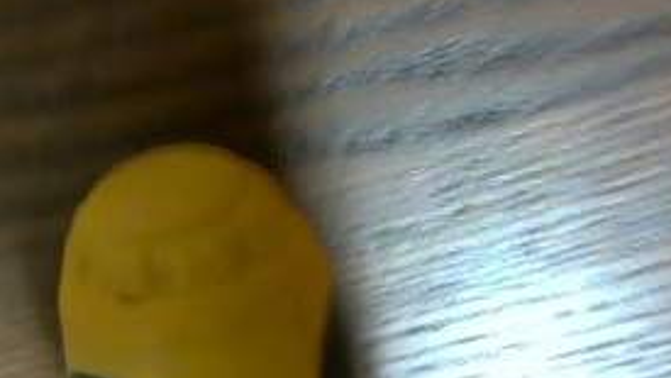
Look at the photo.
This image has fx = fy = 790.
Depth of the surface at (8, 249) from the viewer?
88 millimetres
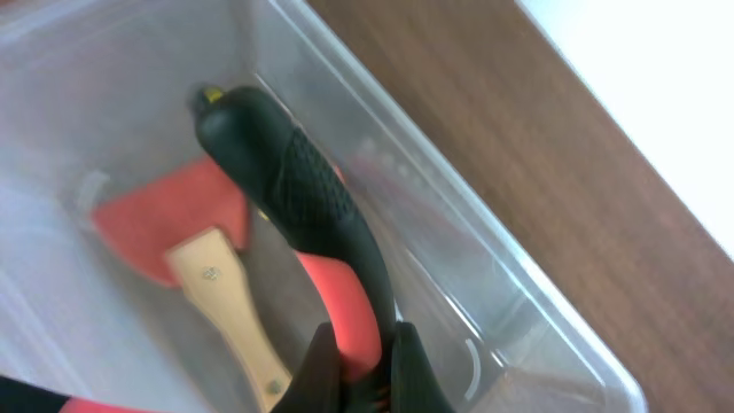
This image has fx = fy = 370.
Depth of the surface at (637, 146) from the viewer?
333 millimetres
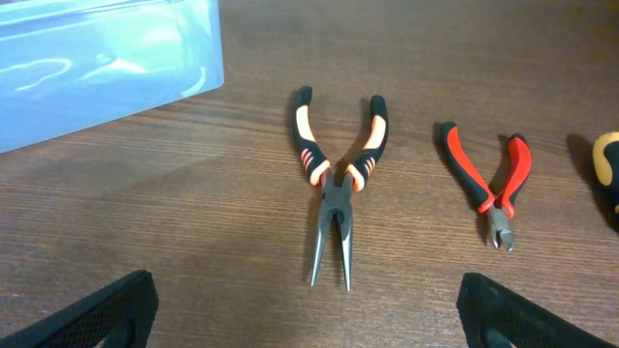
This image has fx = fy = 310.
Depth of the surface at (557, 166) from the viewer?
259 millimetres
